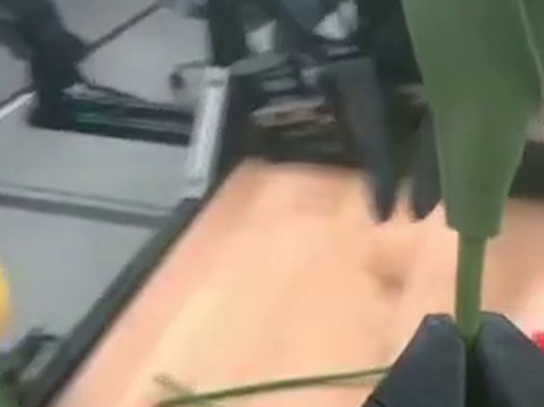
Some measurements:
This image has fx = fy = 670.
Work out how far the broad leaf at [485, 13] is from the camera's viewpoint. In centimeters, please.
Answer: Looks like 8.9 cm.
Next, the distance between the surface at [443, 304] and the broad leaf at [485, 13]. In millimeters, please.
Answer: About 511 mm apart.
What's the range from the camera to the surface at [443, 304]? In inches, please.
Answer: Somewhere near 22.5 in.
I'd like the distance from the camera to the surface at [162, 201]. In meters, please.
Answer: It's 2.226 m away.
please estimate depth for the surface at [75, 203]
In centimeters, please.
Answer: The surface at [75, 203] sits about 225.0 cm away.
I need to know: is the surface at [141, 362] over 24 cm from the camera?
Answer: Yes.
